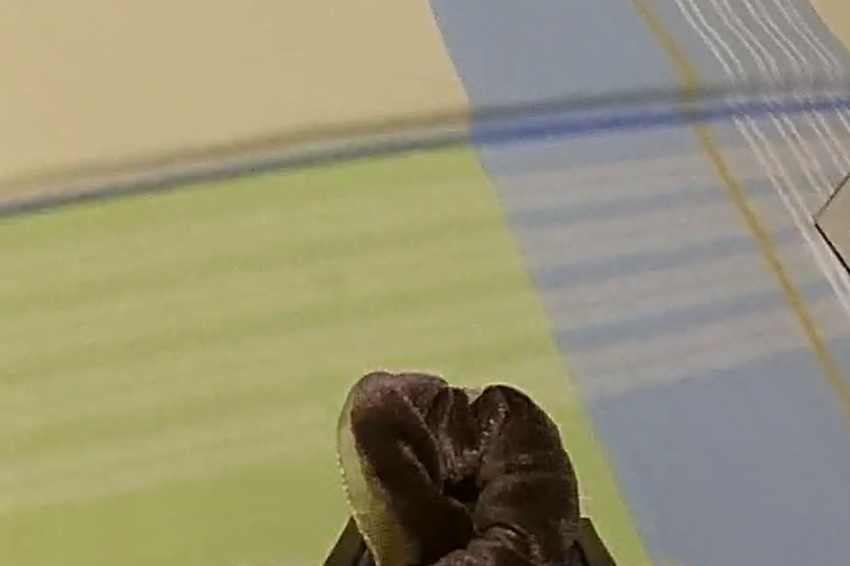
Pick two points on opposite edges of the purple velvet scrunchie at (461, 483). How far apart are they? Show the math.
Real size: about 3.6 cm
Edges: (360, 533), (579, 492)
Size in the image = sqrt((579 - 360)^2 + (533 - 492)^2) = 223 px
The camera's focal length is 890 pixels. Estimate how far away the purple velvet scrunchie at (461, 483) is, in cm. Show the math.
Depth = focal length * real size / size in the image = 890 * 3.6 / 223 = 14.4 cm
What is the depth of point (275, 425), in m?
0.182
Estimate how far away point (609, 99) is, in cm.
24.8
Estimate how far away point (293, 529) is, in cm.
17.2
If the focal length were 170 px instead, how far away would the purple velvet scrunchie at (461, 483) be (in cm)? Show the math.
Depth = focal length * real size / size in the image = 170 * 3.6 / 223 = 2.7 cm
